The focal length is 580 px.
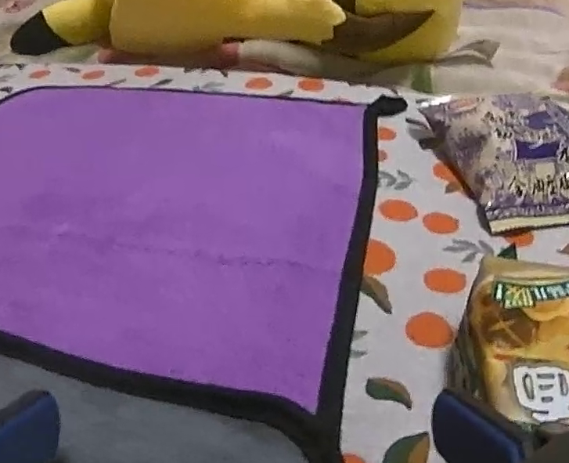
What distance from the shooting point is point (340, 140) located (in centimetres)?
36.1

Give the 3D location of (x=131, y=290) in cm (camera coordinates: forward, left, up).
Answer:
(24.3, 6.6, -2.5)

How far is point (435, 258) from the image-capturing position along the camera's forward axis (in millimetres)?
272

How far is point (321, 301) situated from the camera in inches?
9.49

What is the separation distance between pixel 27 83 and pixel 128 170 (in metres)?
0.213

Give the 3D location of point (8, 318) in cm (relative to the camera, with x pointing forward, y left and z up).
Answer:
(22.5, 11.7, -3.6)

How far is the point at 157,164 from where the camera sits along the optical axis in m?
0.333

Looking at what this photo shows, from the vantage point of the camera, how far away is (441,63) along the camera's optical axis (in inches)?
21.69

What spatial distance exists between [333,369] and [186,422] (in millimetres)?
63

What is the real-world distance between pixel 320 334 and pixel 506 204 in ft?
0.447

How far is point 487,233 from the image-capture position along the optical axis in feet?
0.948

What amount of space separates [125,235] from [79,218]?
3.1cm

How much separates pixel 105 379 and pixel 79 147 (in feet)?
0.663

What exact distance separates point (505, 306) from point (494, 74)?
41.6cm

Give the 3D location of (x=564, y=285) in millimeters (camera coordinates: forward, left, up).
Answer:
(193, -102, -18)

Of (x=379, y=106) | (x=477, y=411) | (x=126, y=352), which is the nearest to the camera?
(x=477, y=411)

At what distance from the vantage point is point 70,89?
434 mm

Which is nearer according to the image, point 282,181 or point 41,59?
point 282,181

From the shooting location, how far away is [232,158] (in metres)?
0.339

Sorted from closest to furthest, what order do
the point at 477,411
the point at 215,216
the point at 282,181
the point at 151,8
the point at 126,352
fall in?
the point at 477,411 < the point at 126,352 < the point at 215,216 < the point at 282,181 < the point at 151,8

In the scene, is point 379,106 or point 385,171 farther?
point 379,106

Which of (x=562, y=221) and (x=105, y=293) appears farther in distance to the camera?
(x=562, y=221)

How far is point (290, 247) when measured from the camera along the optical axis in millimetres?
270
